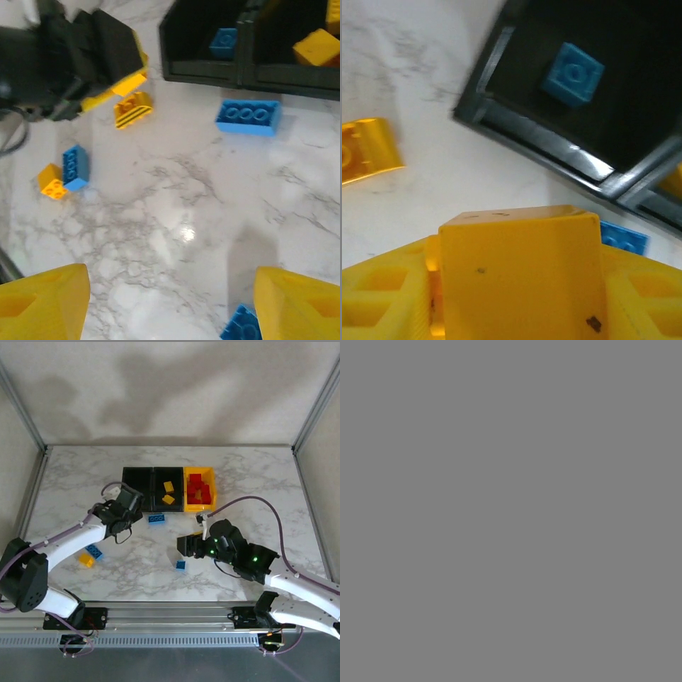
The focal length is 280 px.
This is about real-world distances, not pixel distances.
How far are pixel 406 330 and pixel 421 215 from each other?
0.137m

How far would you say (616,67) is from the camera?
0.757 feet

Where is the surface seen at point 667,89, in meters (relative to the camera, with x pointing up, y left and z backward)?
(0.052, -0.099, -0.173)

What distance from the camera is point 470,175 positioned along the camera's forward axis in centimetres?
19.2

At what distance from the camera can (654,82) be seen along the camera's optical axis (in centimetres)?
19.2

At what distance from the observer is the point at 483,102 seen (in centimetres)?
15.7

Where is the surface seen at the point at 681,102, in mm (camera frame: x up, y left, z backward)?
(38, -95, -153)

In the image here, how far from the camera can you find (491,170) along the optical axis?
0.197 m

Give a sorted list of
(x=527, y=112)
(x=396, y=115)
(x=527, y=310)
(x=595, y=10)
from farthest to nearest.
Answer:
(x=595, y=10)
(x=396, y=115)
(x=527, y=112)
(x=527, y=310)

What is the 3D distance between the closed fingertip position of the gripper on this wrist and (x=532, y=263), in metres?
0.039

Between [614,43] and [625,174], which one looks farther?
[614,43]

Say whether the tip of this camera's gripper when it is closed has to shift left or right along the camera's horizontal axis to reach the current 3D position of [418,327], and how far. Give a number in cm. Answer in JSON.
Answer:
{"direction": "left", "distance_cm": 2.0}

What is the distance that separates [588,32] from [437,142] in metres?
0.153

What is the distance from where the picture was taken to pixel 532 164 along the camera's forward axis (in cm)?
20.6

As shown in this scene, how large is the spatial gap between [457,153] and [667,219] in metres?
0.159

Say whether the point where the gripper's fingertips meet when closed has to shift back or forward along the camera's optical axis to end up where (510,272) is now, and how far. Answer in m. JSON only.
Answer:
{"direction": "back", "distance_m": 0.037}

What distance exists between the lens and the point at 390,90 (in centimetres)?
18.1

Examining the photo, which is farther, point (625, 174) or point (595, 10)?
point (595, 10)

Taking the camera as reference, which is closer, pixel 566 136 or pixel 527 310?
pixel 527 310

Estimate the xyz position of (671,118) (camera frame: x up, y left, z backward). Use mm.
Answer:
(29, -90, -155)

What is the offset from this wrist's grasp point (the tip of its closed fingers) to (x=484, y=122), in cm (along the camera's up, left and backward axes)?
(5.7, 1.8, -6.9)

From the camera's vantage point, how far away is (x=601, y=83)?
0.738 ft

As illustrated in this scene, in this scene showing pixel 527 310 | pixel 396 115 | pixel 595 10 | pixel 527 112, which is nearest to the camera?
pixel 527 310

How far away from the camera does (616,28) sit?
0.234m

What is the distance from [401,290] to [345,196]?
0.132 meters

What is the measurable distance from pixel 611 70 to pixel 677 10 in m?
0.063

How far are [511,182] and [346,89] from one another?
12.3cm
